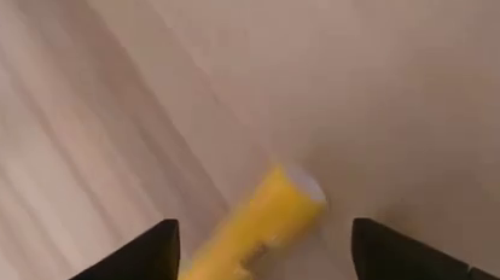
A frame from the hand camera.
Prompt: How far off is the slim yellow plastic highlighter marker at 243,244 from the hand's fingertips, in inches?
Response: 0.5 in.

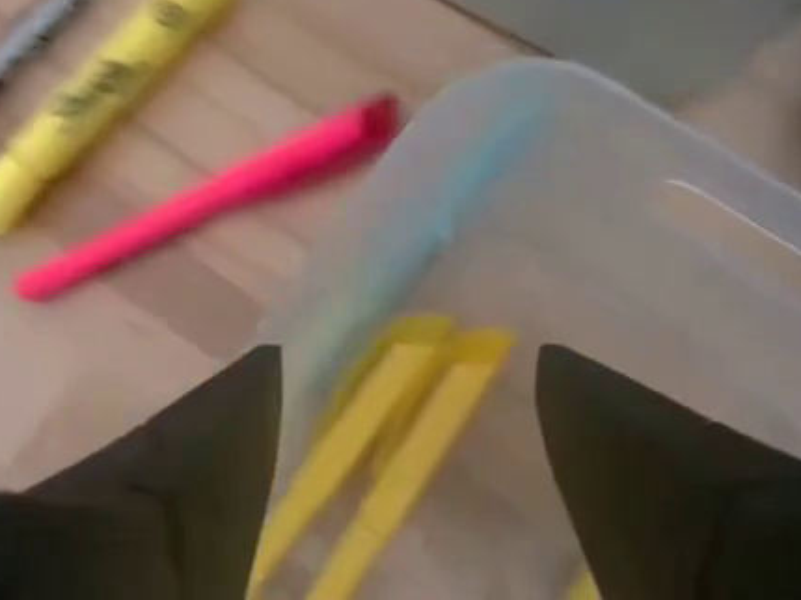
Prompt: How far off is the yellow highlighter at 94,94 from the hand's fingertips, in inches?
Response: 5.9 in.

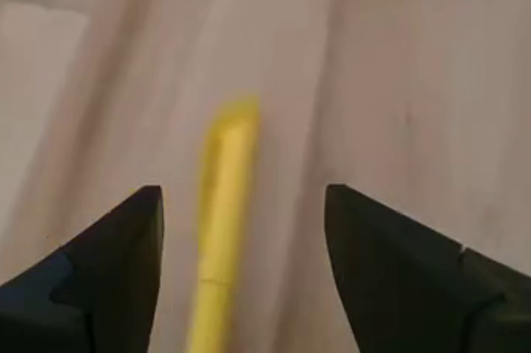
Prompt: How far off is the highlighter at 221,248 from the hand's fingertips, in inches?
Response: 1.7 in.

